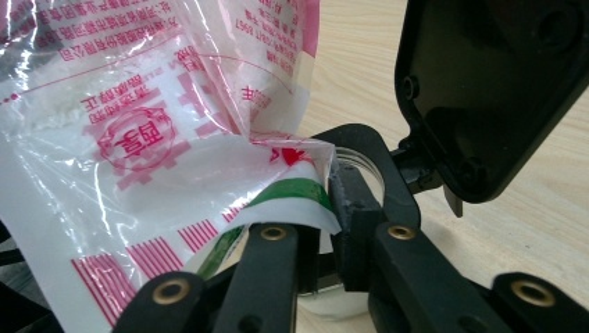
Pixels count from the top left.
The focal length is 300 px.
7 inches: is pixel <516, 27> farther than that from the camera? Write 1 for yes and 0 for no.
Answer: 0
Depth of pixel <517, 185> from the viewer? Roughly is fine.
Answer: Maybe 7 inches.
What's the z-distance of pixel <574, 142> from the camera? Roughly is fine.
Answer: About 8 inches from the camera.
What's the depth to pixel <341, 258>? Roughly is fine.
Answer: Pixel <341, 258> sits about 3 inches away.
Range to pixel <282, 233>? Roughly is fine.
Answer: 3 inches.
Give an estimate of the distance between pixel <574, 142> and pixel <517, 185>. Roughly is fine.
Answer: Around 2 inches.
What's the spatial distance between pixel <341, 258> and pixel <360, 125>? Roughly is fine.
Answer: Just about 3 inches.
